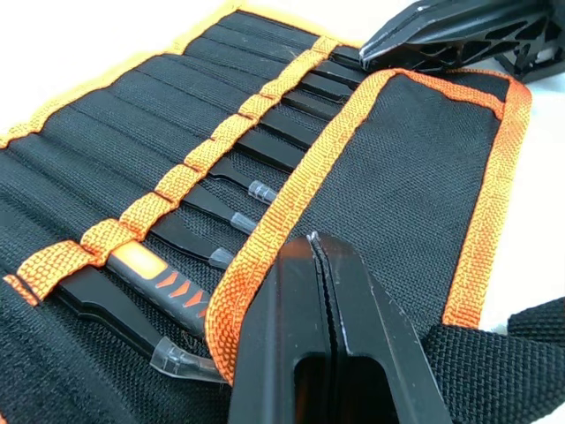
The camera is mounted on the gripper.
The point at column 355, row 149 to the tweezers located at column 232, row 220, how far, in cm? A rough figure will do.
5 cm.

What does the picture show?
A black fabric tool roll with orange trim lies open on a white surface, holding a row of small tools, with black gripper jaws in view.

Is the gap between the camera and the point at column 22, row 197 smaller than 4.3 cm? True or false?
False.

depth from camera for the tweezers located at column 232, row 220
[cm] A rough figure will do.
11 cm.

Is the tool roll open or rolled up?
Open, laid out

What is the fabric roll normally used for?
It is used to store and carry small hand tools.

